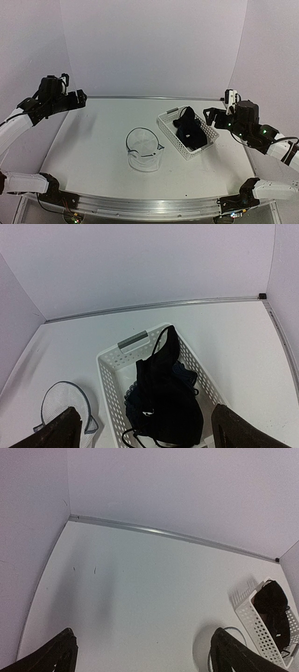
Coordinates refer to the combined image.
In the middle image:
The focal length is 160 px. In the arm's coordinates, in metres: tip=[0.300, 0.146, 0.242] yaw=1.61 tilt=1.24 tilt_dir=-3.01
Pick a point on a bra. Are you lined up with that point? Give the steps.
Bra: at (166, 392)
Where the gripper would land, going straight down: (179, 444)
Error right in the image ≈ -0.013 m
Error up in the image ≈ 0.094 m
Image right, in the arm's axes = (cos(yaw), sin(yaw)) = (cos(1.61), sin(1.61)) = (-0.039, 0.999)
Image up, in the arm's axes = (-sin(yaw), cos(yaw)) = (-0.999, -0.039)
Move = error right · image right + error up · image up = -0.013 · (-0.039, 0.999) + 0.094 · (-0.999, -0.039) = (-0.093, -0.017) m
Target = tip + move = (0.300, 0.146) + (-0.093, -0.017) = (0.207, 0.129) m
Distance to move = √((-0.093)² + (-0.017)²) = 0.095 m
Lined up (within 0.02 m)? 0.095 ≥ 0.02, so no
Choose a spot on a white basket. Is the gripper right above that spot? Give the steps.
White basket: at (107, 381)
Where the gripper would land, going straight down: (179, 444)
Error right in the image ≈ -0.154 m
Error up in the image ≈ 0.150 m
Image right, in the arm's axes = (cos(yaw), sin(yaw)) = (cos(1.61), sin(1.61)) = (-0.039, 0.999)
Image up, in the arm's axes = (-sin(yaw), cos(yaw)) = (-0.999, -0.039)
Move = error right · image right + error up · image up = -0.154 · (-0.039, 0.999) + 0.150 · (-0.999, -0.039) = (-0.144, -0.160) m
Target = tip + move = (0.300, 0.146) + (-0.144, -0.160) = (0.156, -0.014) m
Distance to move = √((-0.144)² + (-0.160)²) = 0.215 m
Lined up (within 0.02 m)? 0.215 ≥ 0.02, so no
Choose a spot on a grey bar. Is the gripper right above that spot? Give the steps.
Grey bar: at (133, 340)
Where the gripper would land, going straight down: (179, 444)
Error right in the image ≈ -0.083 m
Error up in the image ≈ 0.242 m
Image right, in the arm's axes = (cos(yaw), sin(yaw)) = (cos(1.61), sin(1.61)) = (-0.039, 0.999)
Image up, in the arm's axes = (-sin(yaw), cos(yaw)) = (-0.999, -0.039)
Move = error right · image right + error up · image up = -0.083 · (-0.039, 0.999) + 0.242 · (-0.999, -0.039) = (-0.239, -0.092) m
Target = tip + move = (0.300, 0.146) + (-0.239, -0.092) = (0.061, 0.054) m
Distance to move = √((-0.239)² + (-0.092)²) = 0.256 m
Lined up (within 0.02 m)? 0.256 ≥ 0.02, so no
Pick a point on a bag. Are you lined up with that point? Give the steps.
Bag: at (63, 404)
Where the gripper would land, going straight down: (179, 444)
Error right in the image ≈ -0.294 m
Error up in the image ≈ 0.099 m
Image right, in the arm's axes = (cos(yaw), sin(yaw)) = (cos(1.61), sin(1.61)) = (-0.039, 0.999)
Image up, in the arm's axes = (-sin(yaw), cos(yaw)) = (-0.999, -0.039)
Move = error right · image right + error up · image up = -0.294 · (-0.039, 0.999) + 0.099 · (-0.999, -0.039) = (-0.087, -0.298) m
Target = tip + move = (0.300, 0.146) + (-0.087, -0.298) = (0.213, -0.152) m
Distance to move = √((-0.087)² + (-0.298)²) = 0.310 m
Lined up (within 0.02 m)? 0.310 ≥ 0.02, so no
